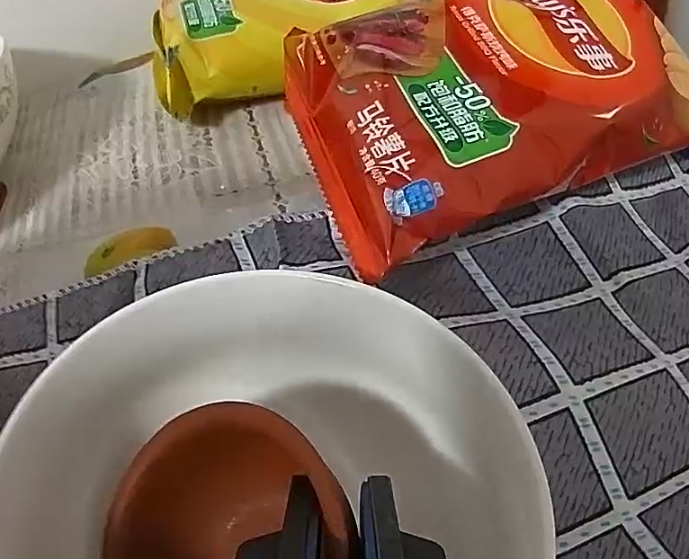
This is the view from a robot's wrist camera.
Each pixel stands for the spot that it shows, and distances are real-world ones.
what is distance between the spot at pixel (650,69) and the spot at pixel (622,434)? Estimated: 15.0 centimetres.
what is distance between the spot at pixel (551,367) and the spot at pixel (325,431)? Estimated: 7.8 centimetres.
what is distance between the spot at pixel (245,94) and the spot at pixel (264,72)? Estimated: 1.7 centimetres.
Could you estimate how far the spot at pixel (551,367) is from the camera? It's 16.6 centimetres away.
